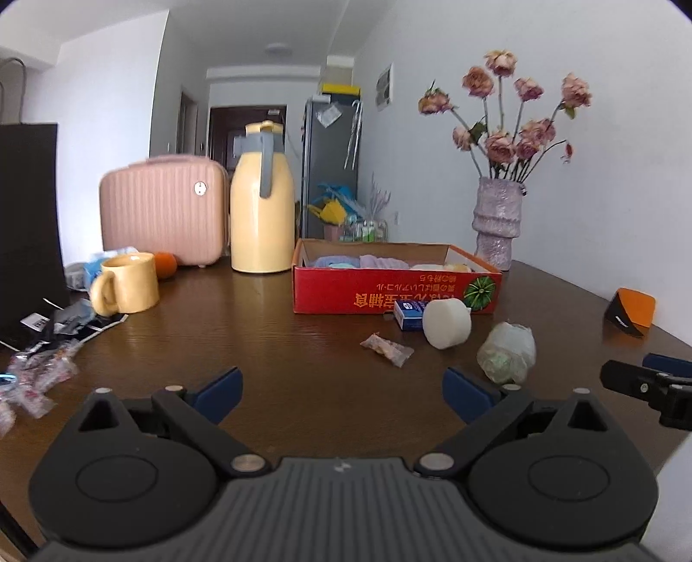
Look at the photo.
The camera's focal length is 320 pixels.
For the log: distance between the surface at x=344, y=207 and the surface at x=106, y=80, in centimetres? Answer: 268.8
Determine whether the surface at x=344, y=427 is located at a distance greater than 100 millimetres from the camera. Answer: yes
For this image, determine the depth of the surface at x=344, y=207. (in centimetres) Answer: 283.7
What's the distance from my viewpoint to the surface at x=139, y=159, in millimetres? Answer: 2260
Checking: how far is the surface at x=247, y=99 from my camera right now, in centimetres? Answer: 414.3
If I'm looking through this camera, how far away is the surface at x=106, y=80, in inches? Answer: 74.8
